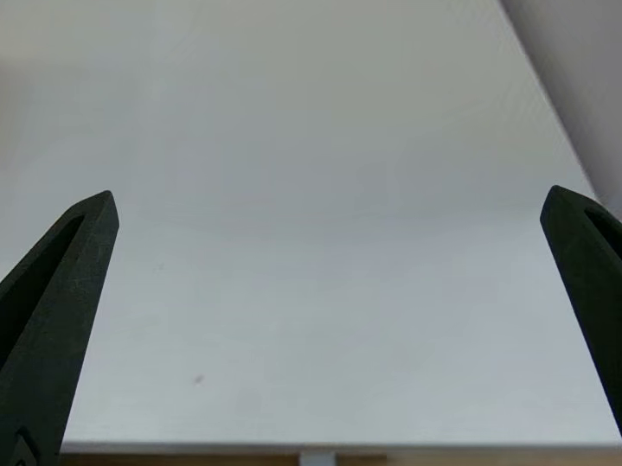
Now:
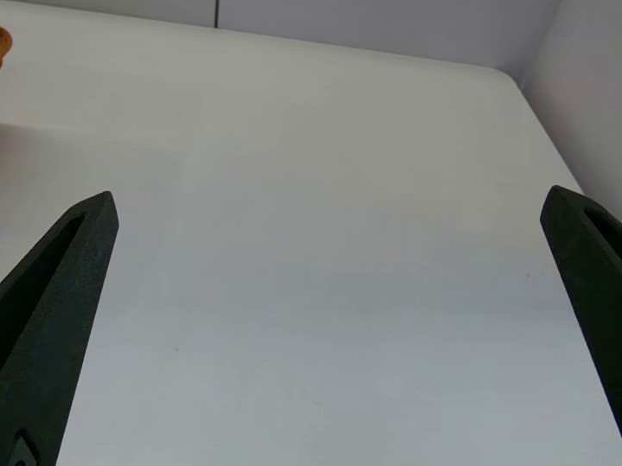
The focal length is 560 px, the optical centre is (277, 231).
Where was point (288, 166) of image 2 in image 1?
[248, 80]
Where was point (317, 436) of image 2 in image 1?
[282, 342]
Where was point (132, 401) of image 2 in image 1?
[116, 324]
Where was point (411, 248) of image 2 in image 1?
[368, 159]
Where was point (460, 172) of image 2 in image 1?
[418, 75]
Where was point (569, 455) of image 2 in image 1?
[502, 341]
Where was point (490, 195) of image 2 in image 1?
[447, 98]
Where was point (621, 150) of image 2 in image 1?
[576, 43]
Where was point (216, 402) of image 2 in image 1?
[191, 319]
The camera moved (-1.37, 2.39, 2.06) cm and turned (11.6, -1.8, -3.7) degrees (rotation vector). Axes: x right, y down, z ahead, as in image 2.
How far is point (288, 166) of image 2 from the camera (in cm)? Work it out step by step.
Match in image 1: (248, 80)
Lens distortion: small
Without the rotation = (248, 80) rotated by (-11.6, 1.8, 3.7) degrees = (272, 196)
Parallax in y = 196 - 166 = 30 px
Pixels from centre = 196 - 231 = -35 px
Depth = (focal length * move down - pixels from centre * move ahead) / parallax = (560 * 2.39 - (-35) * 2.06) / 30 = (1338.4 - (-72.1)) / 30 = 1410.5 / 30 = 47.0 cm
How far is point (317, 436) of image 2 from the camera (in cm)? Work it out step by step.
Match in image 1: (282, 342)
Lens distortion: small
Without the rotation = (282, 342) rotated by (-11.6, 1.8, 3.7) degrees = (289, 467)
Parallax in y = 467 - 436 = 31 px
Pixels from centre = 467 - 231 = 236 px
Depth = (focal length * move down - pixels from centre * move ahead) / parallax = (560 * 2.39 - 236 * 2.06) / 31 = (1338.4 - 486.16) / 31 = 852.24 / 31 = 27.5 cm
